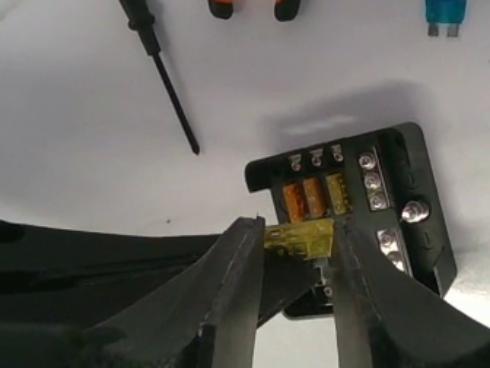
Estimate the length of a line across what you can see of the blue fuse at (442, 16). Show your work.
Physical span ≈ 1.7 cm
Edge pixels: (426, 16), (464, 16)
Span in the image = 464 − 426 = 38 px
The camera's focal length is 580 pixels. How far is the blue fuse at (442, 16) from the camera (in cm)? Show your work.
Distance = focal length × physical span ÷ span in the image = 580 × 1.7 ÷ 38 = 25.9 cm
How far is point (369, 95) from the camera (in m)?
0.291
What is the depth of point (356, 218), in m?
0.277
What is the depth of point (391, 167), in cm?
26.9
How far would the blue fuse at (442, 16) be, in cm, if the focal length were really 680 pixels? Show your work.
Distance = focal length × physical span ÷ span in the image = 680 × 1.7 ÷ 38 = 30.4 cm
